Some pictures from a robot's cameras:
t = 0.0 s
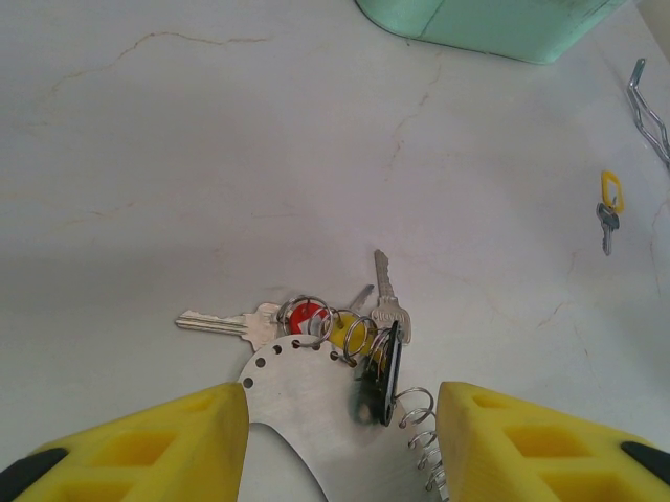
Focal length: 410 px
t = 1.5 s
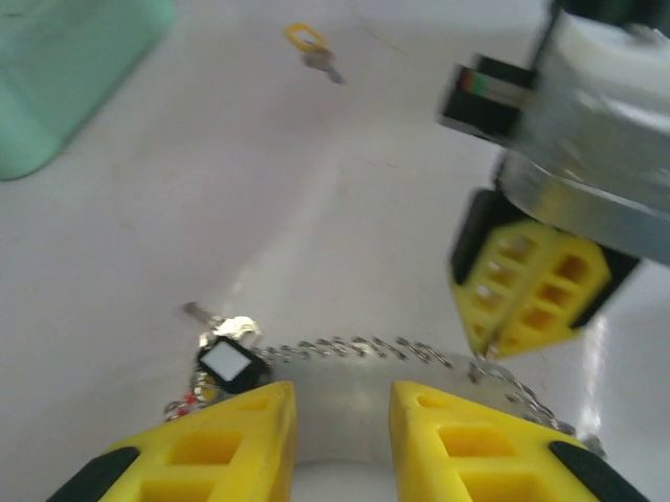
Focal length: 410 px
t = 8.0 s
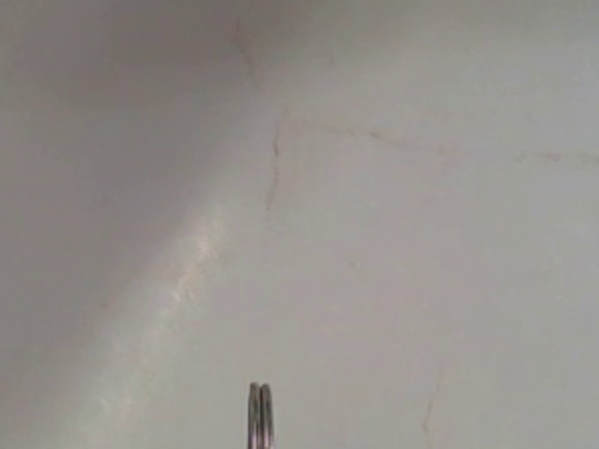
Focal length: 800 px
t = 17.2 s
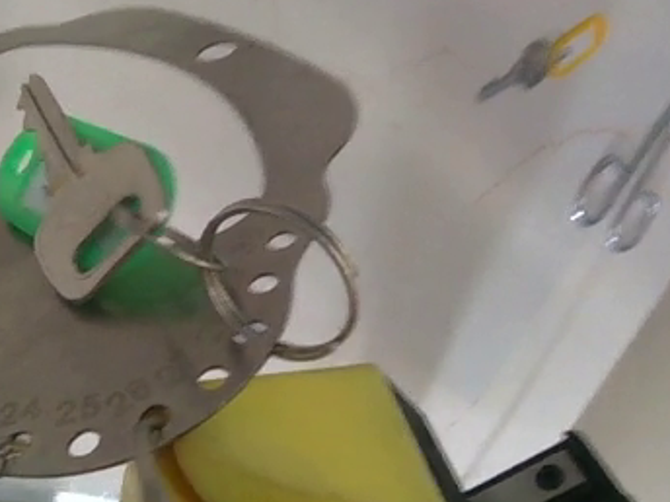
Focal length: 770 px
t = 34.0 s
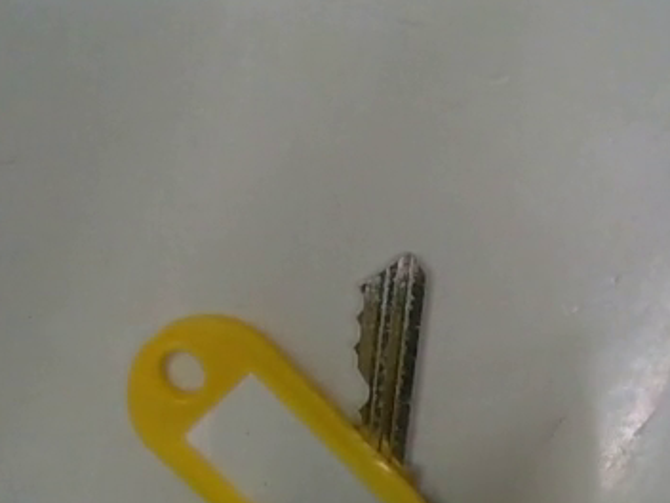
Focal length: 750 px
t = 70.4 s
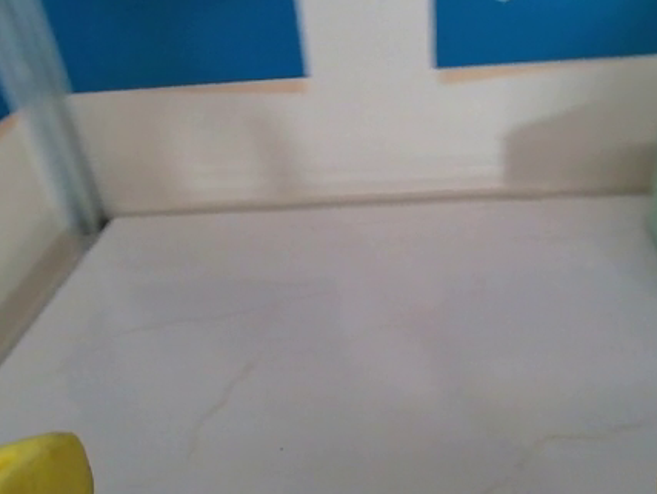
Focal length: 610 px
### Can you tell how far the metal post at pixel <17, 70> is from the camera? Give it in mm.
It's roughly 593 millimeters from the lens.

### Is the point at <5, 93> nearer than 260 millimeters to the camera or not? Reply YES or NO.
NO

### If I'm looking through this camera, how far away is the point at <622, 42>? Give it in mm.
Looks like 544 millimeters.

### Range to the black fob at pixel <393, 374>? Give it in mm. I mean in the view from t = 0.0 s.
Around 190 millimeters.

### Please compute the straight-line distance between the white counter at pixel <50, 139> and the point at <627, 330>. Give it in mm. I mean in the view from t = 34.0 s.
Best guess: 74 millimeters.

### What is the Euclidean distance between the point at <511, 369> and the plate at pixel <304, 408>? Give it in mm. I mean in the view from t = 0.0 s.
Just about 134 millimeters.

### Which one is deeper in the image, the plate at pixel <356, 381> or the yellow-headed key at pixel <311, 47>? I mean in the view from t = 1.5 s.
The yellow-headed key lies farther out.

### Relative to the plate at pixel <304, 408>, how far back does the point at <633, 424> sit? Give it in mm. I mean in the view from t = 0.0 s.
I'd say 91 millimeters.

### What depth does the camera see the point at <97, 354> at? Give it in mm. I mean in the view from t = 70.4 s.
I'd estimate 486 millimeters.

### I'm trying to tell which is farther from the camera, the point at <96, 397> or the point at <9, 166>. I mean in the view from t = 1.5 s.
The point at <9, 166>, I'd say.

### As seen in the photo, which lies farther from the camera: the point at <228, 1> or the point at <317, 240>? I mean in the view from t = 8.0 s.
The point at <228, 1>.

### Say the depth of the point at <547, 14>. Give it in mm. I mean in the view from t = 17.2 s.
Around 416 millimeters.

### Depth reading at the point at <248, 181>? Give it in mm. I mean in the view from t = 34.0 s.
Approximately 91 millimeters.

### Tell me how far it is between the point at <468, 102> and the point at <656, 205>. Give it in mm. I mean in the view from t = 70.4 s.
Looks like 201 millimeters.

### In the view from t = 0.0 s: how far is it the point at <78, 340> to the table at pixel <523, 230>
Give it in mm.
Somewhere around 279 millimeters.

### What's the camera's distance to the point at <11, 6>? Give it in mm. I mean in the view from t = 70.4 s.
572 millimeters from the camera.

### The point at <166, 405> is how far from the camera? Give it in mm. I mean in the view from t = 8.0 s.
230 millimeters.

